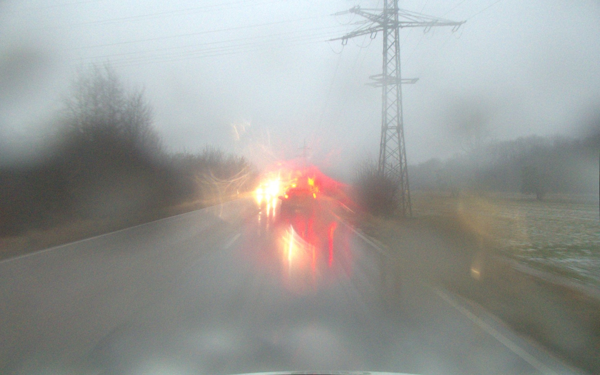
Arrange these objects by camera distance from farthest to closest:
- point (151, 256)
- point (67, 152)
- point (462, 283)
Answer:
point (67, 152), point (151, 256), point (462, 283)

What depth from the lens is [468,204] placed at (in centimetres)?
847

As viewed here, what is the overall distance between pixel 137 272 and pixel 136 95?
28.7 meters

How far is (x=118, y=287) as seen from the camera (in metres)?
7.53

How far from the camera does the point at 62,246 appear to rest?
477 inches

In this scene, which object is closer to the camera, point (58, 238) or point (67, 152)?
point (58, 238)

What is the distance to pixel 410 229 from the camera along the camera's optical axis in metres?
15.3

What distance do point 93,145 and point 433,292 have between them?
22.7 m

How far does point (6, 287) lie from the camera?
185 inches

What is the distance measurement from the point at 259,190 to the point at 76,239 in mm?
60414

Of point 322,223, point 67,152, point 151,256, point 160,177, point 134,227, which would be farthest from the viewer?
point 160,177

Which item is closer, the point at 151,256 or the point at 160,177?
the point at 151,256

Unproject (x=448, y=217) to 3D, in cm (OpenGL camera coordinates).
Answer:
(246, -53, -866)

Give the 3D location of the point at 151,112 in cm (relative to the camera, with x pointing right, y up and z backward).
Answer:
(-1095, 490, -3597)

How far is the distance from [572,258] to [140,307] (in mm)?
24268

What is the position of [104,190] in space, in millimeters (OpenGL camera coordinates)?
(-10432, -278, -26298)

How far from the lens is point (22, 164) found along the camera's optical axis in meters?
20.0

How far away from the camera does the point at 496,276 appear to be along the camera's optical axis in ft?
27.3

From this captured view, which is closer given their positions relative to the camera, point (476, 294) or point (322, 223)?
point (476, 294)

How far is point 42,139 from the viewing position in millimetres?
21780

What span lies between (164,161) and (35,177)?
59.2 ft

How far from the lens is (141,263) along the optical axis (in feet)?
32.1

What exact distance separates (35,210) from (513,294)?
18044 millimetres
